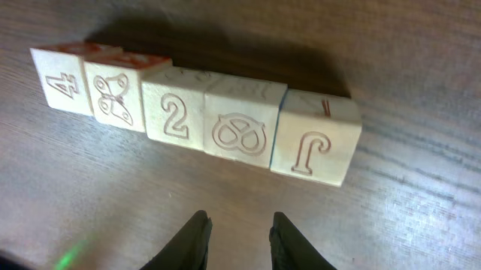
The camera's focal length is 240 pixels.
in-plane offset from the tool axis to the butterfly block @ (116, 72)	5.4 cm to the left, 5.1 cm up
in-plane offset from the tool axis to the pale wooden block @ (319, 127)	3.0 cm to the right, 3.6 cm up
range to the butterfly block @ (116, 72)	10.8 cm
